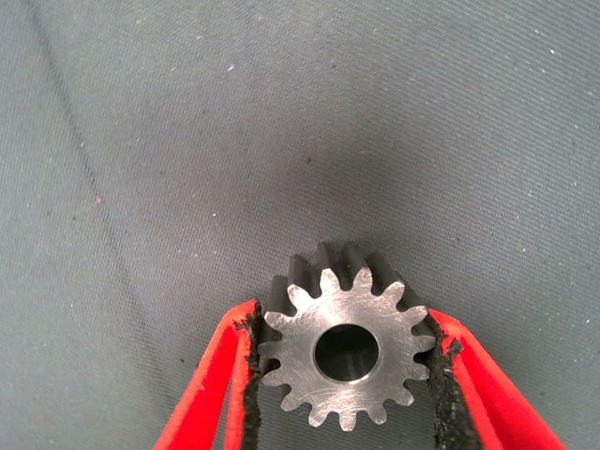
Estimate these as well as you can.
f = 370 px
### distance camera the bright silver planetary gear located at 345,352
Reply in plain English.
From the lens, the bright silver planetary gear located at 345,352 is about 85mm away.

### Where along the depth axis is point 412,156, counting from the camera? Reply in plain English.
The estimated depth of point 412,156 from the camera is 98mm.

### How far back from the lens is point 341,24? Reply in plain English.
Point 341,24 has a depth from the camera of 91mm.

### Point 572,289 — depth? Reply in plain English.
The camera is separated from point 572,289 by 106mm.

### Point 178,97 is how far from the camera? Reply in plain English.
Point 178,97 has a depth from the camera of 94mm.

